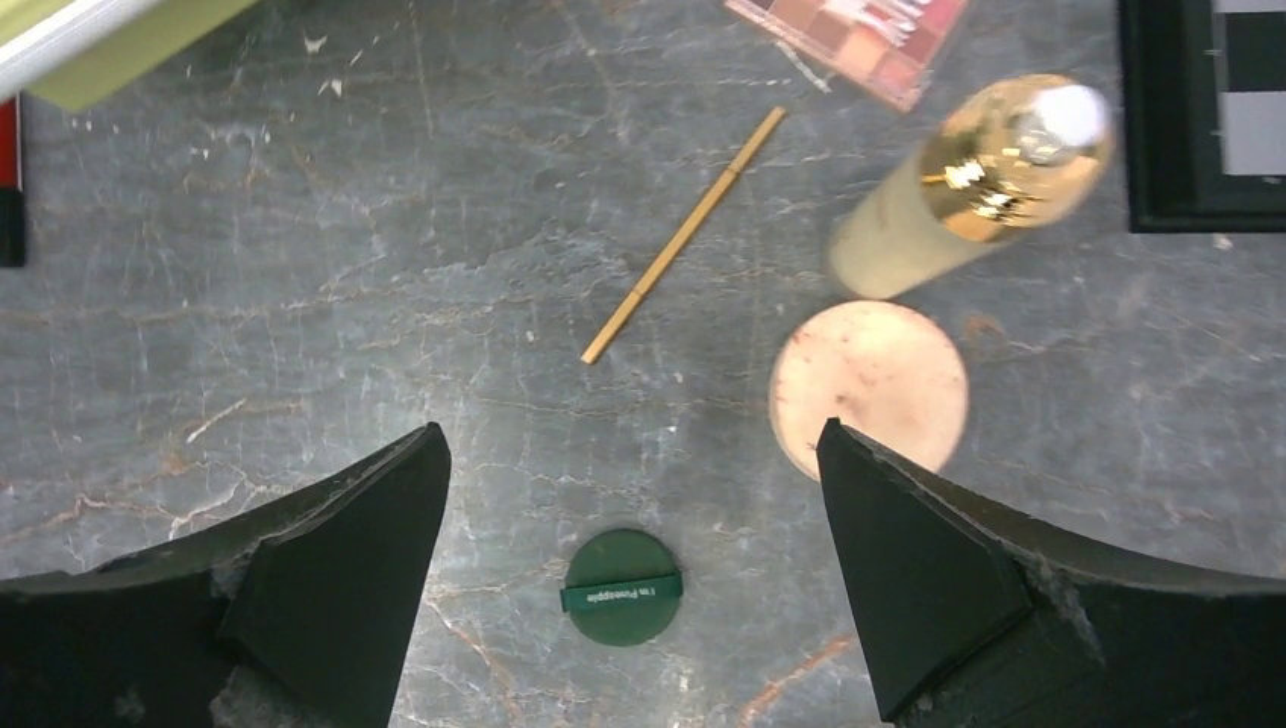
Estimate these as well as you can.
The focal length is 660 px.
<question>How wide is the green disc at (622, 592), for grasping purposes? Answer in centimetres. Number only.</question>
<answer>5.2</answer>
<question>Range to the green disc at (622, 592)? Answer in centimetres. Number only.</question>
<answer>29.1</answer>
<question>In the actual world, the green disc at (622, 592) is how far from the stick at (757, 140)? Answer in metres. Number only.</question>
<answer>0.218</answer>
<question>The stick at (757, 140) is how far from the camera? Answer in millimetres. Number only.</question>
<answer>311</answer>
